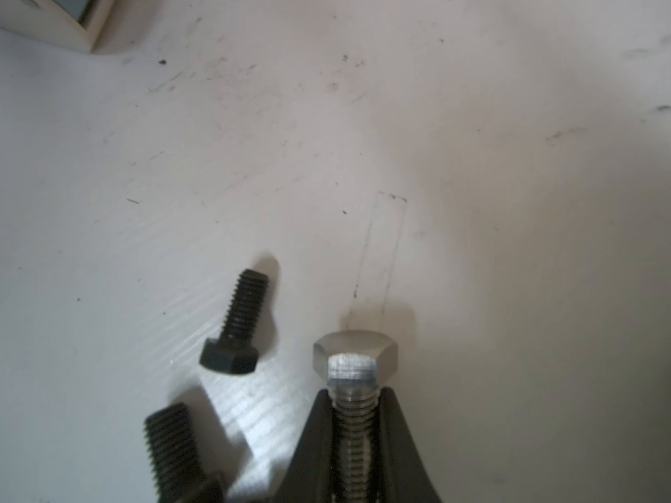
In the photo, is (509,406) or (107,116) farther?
(107,116)

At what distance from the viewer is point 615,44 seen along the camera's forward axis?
10.6 cm

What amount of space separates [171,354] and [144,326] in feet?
0.048

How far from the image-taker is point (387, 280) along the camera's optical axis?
0.347ft

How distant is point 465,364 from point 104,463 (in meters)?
0.135

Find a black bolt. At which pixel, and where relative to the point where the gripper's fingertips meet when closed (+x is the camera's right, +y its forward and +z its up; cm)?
(175, 449), offset (-5.8, 0.2, -1.2)

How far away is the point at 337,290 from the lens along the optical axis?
0.352ft

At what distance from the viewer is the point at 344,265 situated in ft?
0.354

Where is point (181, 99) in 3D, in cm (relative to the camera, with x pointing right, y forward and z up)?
(-6.5, 12.4, 6.1)

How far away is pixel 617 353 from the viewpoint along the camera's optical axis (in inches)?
3.69

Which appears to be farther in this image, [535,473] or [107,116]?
[107,116]

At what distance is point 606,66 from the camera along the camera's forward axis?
0.346 ft

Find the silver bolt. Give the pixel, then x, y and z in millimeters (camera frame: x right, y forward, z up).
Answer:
(355,361), at (6, 78, -28)

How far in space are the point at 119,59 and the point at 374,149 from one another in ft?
0.393

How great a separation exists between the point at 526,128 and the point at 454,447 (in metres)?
0.116

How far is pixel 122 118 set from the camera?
0.414ft

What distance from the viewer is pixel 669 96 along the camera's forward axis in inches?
3.98

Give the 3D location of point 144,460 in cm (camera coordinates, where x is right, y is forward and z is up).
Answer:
(-6.8, 10.9, -7.0)
